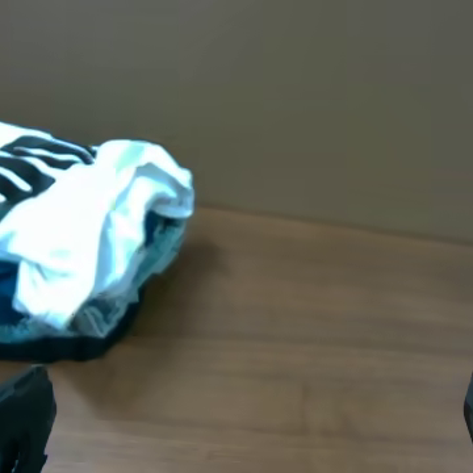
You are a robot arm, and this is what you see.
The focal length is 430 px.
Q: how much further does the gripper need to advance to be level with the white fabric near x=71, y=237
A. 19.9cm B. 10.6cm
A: A
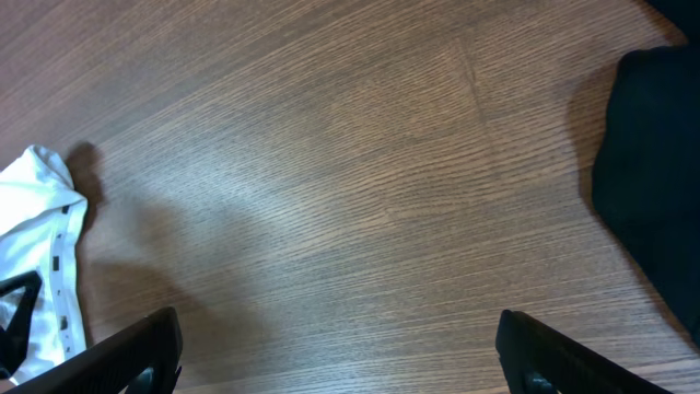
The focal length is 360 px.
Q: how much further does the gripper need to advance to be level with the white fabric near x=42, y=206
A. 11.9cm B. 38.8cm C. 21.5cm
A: C
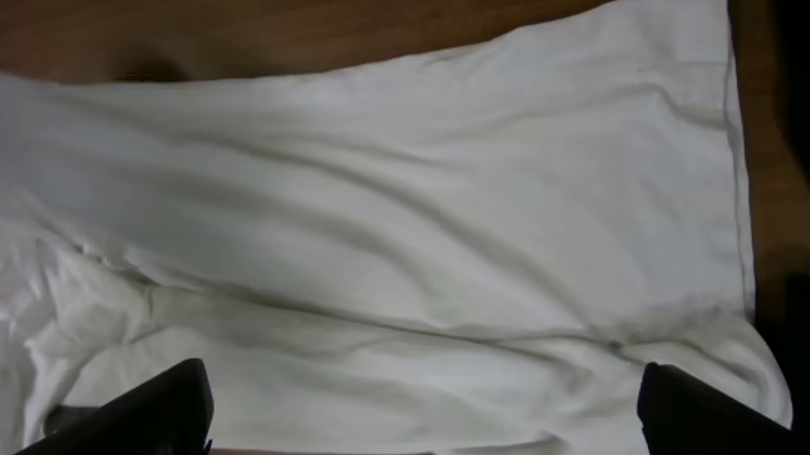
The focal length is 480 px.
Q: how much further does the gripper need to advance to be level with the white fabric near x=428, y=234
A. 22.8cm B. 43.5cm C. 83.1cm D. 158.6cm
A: A
